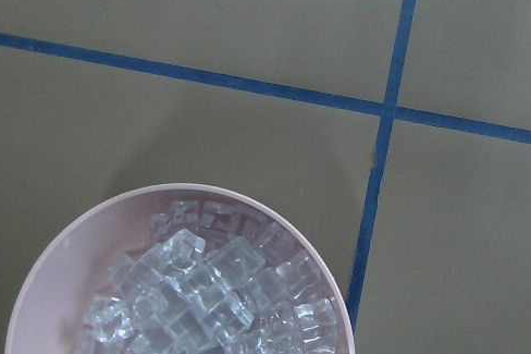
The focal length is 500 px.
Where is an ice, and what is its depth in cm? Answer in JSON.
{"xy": [236, 260], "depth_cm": 32.4}
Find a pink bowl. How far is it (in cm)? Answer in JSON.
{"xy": [68, 272], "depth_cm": 31.7}
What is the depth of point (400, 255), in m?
0.38
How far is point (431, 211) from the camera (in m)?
0.38
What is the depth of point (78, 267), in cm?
32.5
